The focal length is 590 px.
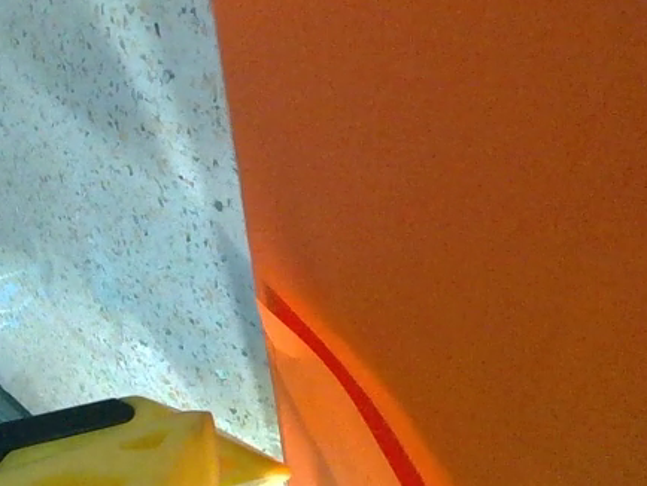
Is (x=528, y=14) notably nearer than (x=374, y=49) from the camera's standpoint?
Yes

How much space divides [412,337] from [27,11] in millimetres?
177

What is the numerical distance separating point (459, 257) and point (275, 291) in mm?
60

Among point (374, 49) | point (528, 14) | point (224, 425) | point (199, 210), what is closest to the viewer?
point (528, 14)

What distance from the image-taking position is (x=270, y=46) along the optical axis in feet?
0.395

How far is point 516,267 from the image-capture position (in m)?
0.093

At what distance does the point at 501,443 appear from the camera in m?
0.107

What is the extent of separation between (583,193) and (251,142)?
0.079 meters

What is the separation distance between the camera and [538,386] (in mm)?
96

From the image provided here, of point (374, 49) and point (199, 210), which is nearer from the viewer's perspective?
point (374, 49)

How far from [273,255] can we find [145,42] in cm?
6.9

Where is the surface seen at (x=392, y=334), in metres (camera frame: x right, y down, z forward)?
(0.014, 0.019, 0.119)

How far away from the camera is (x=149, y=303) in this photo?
8.42 inches

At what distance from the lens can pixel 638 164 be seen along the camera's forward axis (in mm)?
75

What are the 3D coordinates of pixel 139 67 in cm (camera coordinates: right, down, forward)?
(-5.1, -4.9, 16.4)

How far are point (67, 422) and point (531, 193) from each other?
0.364 feet

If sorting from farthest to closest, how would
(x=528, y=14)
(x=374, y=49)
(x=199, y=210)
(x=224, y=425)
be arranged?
(x=224, y=425), (x=199, y=210), (x=374, y=49), (x=528, y=14)

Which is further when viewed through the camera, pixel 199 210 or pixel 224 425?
pixel 224 425

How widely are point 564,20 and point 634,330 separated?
44 mm

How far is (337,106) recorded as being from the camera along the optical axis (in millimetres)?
111

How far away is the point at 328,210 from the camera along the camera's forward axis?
0.122 metres

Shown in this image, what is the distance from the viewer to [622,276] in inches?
3.20

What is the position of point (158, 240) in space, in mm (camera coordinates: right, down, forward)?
(-53, -1, 192)
